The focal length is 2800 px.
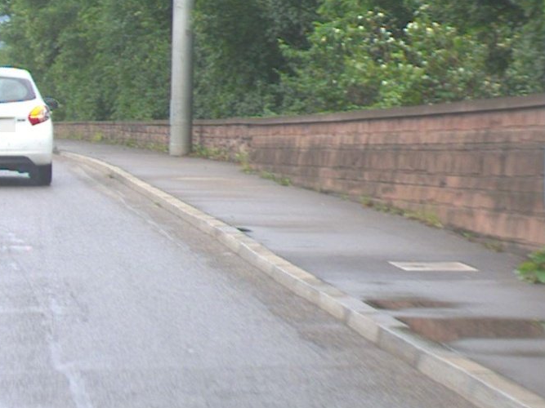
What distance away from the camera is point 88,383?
522 inches

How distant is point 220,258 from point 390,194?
20.8 ft

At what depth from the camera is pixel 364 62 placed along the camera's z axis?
37.8 metres

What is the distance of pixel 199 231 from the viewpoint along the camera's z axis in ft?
78.0

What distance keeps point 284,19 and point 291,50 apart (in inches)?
21.7

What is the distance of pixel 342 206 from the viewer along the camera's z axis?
26.7 meters

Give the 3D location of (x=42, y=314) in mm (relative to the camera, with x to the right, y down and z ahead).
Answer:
(-1367, 650, 16587)

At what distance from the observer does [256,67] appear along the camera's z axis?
47.8 metres

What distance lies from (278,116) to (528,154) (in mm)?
19291

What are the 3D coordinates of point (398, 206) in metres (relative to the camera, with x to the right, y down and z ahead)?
(1.18, 0.02, 26.45)

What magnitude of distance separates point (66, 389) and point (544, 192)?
300 inches

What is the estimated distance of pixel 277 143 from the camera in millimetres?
40758

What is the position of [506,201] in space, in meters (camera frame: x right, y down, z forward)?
(1.77, -0.02, 21.32)

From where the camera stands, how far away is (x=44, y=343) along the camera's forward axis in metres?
14.8

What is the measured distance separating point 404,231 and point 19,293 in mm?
5507

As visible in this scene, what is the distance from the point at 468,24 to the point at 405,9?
2.23 metres

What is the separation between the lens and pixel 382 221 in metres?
23.6

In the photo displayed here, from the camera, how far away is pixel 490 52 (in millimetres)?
33336
